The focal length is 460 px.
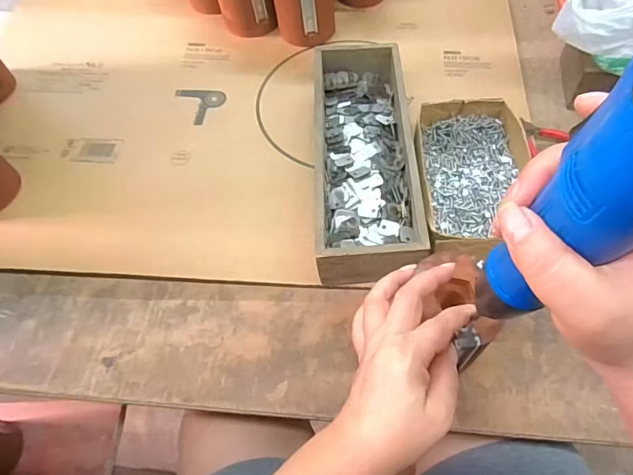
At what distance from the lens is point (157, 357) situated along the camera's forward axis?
452 mm

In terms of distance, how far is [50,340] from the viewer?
1.548 ft

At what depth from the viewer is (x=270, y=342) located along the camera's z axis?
44.7cm

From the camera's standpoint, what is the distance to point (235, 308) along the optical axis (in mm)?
468

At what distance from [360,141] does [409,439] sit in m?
0.337

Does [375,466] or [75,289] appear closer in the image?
[375,466]

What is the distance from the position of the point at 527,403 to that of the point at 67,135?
583 mm

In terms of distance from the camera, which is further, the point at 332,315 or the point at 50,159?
the point at 50,159

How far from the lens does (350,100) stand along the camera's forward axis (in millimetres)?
557

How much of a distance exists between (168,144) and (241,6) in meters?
0.219

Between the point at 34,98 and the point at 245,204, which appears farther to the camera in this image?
the point at 34,98

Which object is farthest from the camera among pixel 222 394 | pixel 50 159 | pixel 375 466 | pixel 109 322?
pixel 50 159

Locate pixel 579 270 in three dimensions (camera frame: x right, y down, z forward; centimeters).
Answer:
(9.7, 1.2, 15.9)

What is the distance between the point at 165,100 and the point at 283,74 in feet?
0.495

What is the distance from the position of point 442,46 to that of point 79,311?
540mm

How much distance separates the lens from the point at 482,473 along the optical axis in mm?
424

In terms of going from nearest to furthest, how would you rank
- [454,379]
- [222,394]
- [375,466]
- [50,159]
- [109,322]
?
[375,466]
[454,379]
[222,394]
[109,322]
[50,159]

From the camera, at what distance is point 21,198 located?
1.770ft

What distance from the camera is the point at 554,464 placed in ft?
1.352

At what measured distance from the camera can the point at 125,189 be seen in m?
0.538

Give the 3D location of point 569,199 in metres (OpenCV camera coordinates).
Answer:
(0.091, -0.014, 0.155)

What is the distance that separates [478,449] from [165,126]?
496mm

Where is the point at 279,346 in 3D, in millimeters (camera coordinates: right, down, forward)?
(-32, 101, 444)
